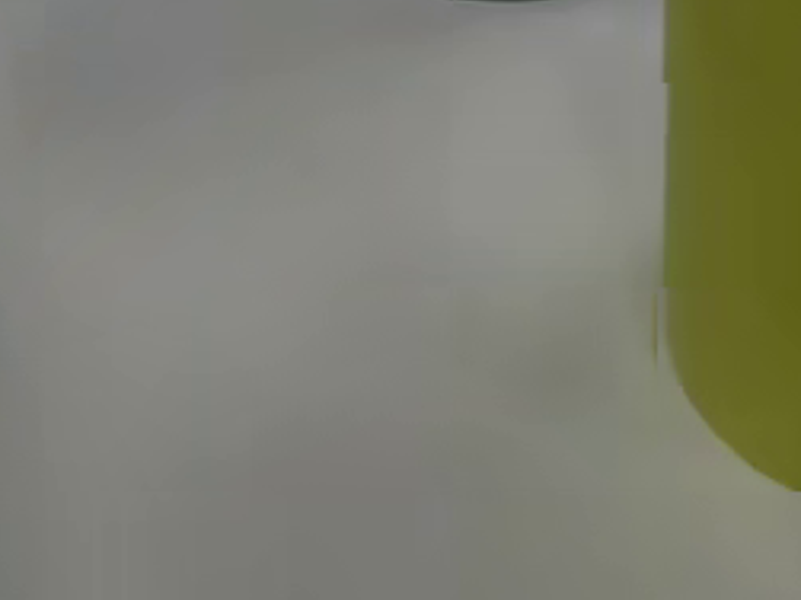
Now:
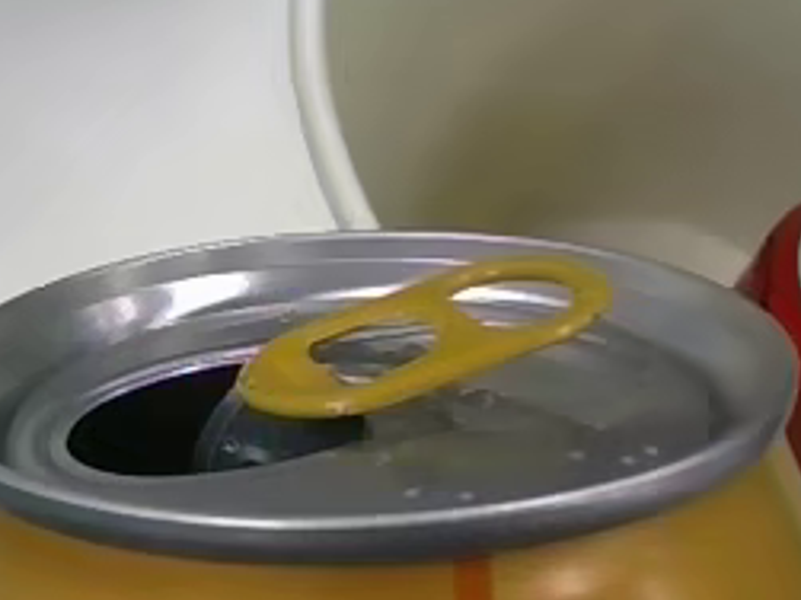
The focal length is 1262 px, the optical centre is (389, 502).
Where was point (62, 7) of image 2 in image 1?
[389, 45]
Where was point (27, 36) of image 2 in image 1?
[357, 61]
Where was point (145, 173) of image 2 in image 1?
[449, 147]
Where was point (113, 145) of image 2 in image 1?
[423, 128]
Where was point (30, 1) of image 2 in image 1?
[363, 41]
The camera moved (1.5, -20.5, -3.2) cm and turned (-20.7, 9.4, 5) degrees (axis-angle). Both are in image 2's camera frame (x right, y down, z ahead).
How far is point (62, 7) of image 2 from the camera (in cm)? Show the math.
Same point in image 1: (389, 45)
Lens distortion: small
Corrected for the turn = (389, 45) rotated by (20.7, -9.4, -5) degrees = (78, -584)
Disparity in y = -584 − 7 = -591 px
Pixels from centre = -584 − 502 = -1086 px
Depth = (focal length × move down − pixels from centre × move ahead) ÷ disparity = (1262 × (-20.5) − (-1086) × (-3.2)) ÷ (-591) = (-25871 − 3475.2) ÷ (-591) = -29346.2 ÷ (-591) = 49.7 cm
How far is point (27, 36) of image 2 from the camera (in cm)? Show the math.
Same point in image 1: (357, 61)
Lens distortion: small
Corrected for the turn = (357, 61) rotated by (20.7, -9.4, -5) degrees = (40, -559)
Disparity in y = -559 − 36 = -595 px
Pixels from centre = -559 − 502 = -1061 px
Depth = (focal length × move down − pixels from centre × move ahead) ÷ disparity = (1262 × (-20.5) − (-1061) × (-3.2)) ÷ (-595) = (-25871 − 3395.2) ÷ (-595) = -29266.2 ÷ (-595) = 49.2 cm
